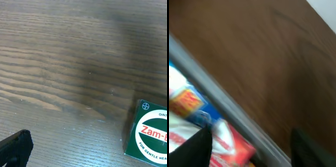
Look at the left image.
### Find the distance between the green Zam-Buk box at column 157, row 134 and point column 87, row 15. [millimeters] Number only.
191

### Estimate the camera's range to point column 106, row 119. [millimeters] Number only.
193

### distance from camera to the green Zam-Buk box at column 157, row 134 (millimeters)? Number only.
154

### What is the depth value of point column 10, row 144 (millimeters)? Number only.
78

